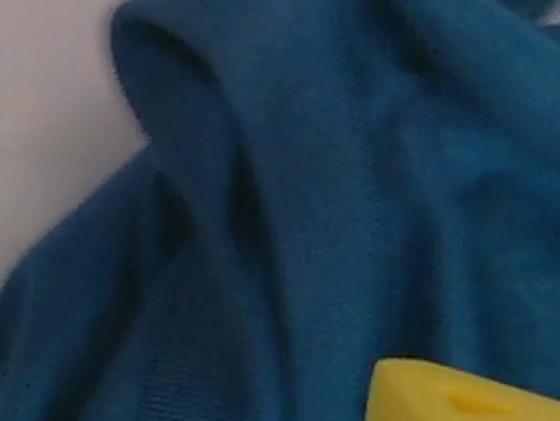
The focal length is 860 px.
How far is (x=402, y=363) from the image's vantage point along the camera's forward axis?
0.307 feet

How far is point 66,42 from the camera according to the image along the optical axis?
0.19m

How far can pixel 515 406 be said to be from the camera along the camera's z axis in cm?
8.5

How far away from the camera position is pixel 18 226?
181 mm

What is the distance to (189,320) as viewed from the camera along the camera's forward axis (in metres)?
0.15

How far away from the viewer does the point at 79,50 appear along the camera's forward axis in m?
0.19

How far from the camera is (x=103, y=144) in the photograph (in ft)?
0.62

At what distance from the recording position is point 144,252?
16.2 cm
